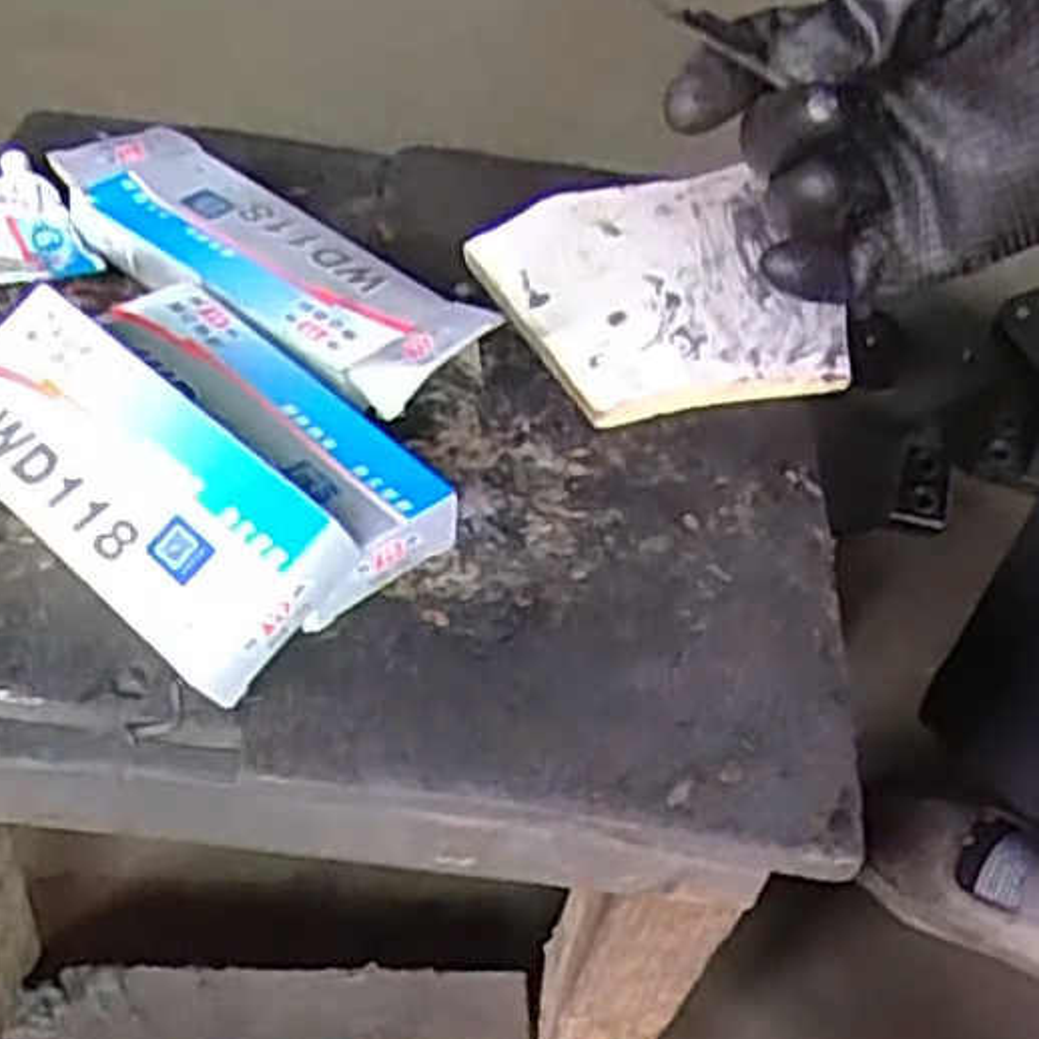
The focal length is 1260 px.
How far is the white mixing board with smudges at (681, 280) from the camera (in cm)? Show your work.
Edges: (464, 245), (851, 379)
Actual size ≈ 17.3 cm
Size in the image = √((851 − 464)² + (379 − 245)²) = 410 px
Depth = focal length × actual size ÷ size in the image = 1260 × 17.3 ÷ 410 = 53.2 cm
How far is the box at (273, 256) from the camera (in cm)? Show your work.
Edges: (47, 153), (433, 374)
Actual size ≈ 17.5 cm
Size in the image = √((433 − 47)² + (374 − 153)²) = 445 px
Depth = focal length × actual size ÷ size in the image = 1260 × 17.5 ÷ 445 = 49.6 cm
